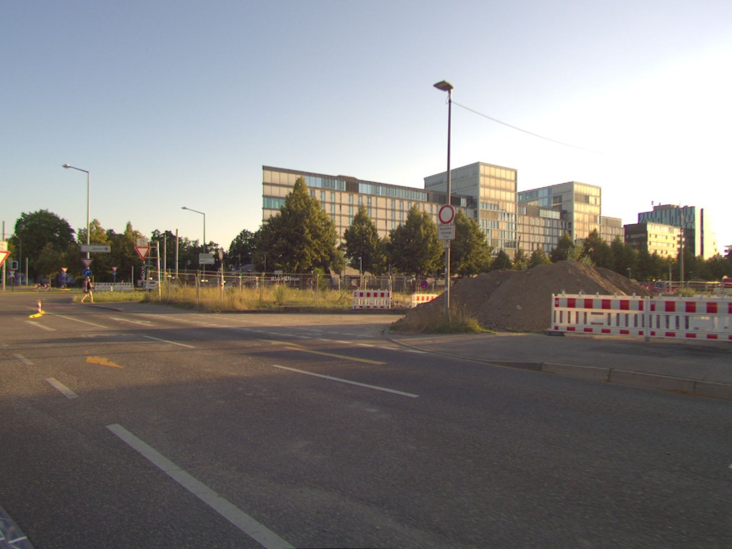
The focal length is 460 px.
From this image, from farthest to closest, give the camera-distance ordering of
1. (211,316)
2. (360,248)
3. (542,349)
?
1. (360,248)
2. (211,316)
3. (542,349)

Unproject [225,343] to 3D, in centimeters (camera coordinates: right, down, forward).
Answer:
(-332, 158, 1060)

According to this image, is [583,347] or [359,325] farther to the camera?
[359,325]

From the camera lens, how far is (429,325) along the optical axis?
527 inches

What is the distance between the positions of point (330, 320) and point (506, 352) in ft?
39.9

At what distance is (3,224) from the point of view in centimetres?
5810

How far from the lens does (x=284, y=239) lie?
58865mm

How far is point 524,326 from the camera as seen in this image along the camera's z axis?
14625 millimetres

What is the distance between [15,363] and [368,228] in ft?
196

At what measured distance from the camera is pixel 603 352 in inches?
349

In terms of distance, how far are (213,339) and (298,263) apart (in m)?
45.6

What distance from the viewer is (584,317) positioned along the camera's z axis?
14559mm

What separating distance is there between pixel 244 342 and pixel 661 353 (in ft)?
28.4

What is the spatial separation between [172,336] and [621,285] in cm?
1634

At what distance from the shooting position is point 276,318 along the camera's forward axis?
20.4 metres

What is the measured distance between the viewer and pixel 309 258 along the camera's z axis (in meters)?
55.4

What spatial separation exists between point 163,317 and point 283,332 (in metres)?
8.66

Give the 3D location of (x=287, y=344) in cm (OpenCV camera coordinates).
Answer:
(-185, 159, 1065)

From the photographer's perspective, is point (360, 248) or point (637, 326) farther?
point (360, 248)

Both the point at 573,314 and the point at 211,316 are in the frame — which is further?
the point at 211,316

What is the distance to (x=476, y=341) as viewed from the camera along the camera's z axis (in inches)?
432

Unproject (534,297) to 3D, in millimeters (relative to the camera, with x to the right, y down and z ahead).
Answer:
(5609, 730, 15566)

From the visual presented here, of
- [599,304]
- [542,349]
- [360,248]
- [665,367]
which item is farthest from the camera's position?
[360,248]
